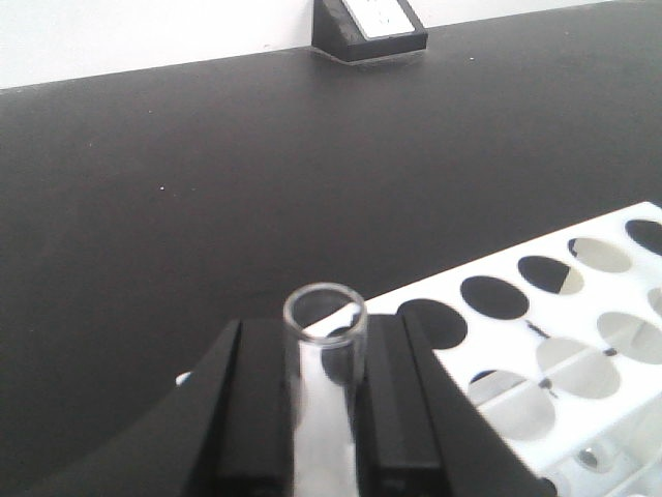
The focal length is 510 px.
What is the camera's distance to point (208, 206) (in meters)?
0.406

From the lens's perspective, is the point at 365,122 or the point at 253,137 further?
the point at 365,122

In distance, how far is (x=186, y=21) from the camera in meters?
0.639

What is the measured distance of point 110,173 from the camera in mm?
442

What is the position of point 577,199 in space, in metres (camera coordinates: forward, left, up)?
(0.436, -0.218, 0.022)

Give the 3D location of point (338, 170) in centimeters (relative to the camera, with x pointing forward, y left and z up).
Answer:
(46.3, -1.7, 5.0)

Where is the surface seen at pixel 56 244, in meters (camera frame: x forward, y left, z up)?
(0.359, 0.184, -0.013)

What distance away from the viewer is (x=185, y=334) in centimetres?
29.6

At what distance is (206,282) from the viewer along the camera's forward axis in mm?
334

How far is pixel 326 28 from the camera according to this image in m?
0.718

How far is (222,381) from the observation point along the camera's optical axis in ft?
0.295

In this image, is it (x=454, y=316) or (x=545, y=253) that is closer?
(x=454, y=316)

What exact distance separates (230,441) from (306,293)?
0.109 ft

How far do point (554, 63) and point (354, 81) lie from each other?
12.31 inches

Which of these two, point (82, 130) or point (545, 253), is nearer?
point (545, 253)

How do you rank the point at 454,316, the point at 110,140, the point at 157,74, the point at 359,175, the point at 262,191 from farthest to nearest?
the point at 157,74 > the point at 110,140 > the point at 359,175 > the point at 262,191 > the point at 454,316

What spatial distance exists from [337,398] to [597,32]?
1000mm

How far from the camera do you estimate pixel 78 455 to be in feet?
0.769

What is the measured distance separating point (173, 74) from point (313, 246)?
39.1cm

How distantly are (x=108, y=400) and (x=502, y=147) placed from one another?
421 millimetres

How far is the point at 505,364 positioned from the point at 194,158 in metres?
0.366

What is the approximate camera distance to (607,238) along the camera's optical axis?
0.224 metres

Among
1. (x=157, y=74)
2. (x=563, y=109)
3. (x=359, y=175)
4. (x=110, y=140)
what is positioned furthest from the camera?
(x=157, y=74)
